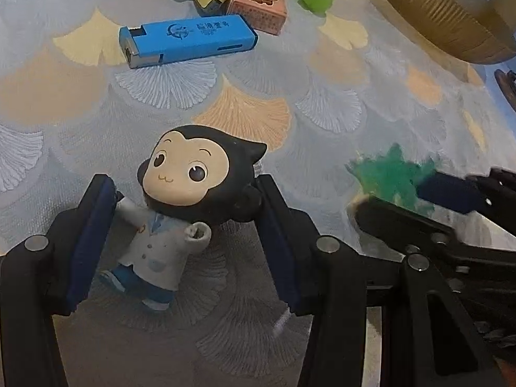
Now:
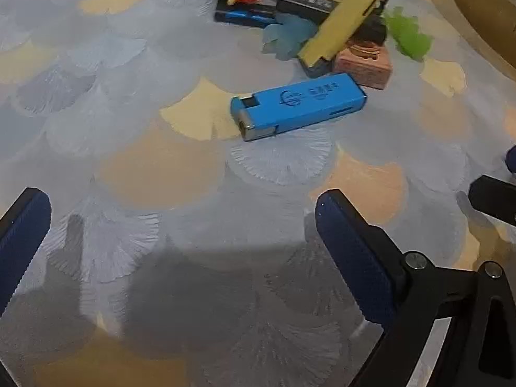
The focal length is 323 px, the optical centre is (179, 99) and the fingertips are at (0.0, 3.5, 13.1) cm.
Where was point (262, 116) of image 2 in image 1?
[148, 44]
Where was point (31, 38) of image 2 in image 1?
out of view
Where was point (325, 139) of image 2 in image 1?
[211, 71]
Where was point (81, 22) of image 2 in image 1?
out of view
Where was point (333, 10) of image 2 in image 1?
out of view
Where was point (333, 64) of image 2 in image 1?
[226, 5]
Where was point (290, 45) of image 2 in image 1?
out of view
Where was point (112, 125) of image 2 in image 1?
[6, 51]
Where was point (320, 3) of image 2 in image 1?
out of view
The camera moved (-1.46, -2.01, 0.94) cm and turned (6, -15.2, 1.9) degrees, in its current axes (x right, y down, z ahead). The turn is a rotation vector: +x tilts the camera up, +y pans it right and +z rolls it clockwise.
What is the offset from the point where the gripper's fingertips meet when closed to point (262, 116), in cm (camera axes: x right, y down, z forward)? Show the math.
Match in image 1: (148, 44)
Lens distortion: small
With the camera's turn undone = (148, 44) rotated by (-6, 15.2, -1.9) degrees = (233, 78)
Disparity in y = 78 − 116 = -38 px
Pixels from centre = 78 − 99 = -21 px
Depth = (focal length × move down − pixels from centre × move ahead) / disparity = (323 × (-2.01) − (-21) × 0.94) / (-38) = (-649.23 − (-19.74)) / (-38) = -629.49 / (-38) = 16.6 cm
Right of the camera = (x − centre x) × depth / focal length = (262 − 179) × 16.6 / 323 = 4.3 cm
Down from the camera = (y − centre y) × depth / focal length = (116 − 99) × 16.6 / 323 = 0.9 cm
Offset = (right, down, depth) − fingertips = (4.3, 0.9, 16.6) − (0.0, 3.5, 13.1) = (4.3, -2.6, 3.5) cm
Between the fingers? no
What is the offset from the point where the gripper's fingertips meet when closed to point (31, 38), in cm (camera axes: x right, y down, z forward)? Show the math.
Match in image 1: out of view, so can't triangulate
Depth by eye ≈ 23.2 cm
Right of the camera ≈ -11.7 cm
Down from the camera ≈ -4.8 cm
Offset = (right, down, depth) − fingertips = (-11.7, -4.8, 23.2) − (0.0, 3.5, 13.1) = (-11.7, -8.3, 10.1) cm
Between the fingers? no
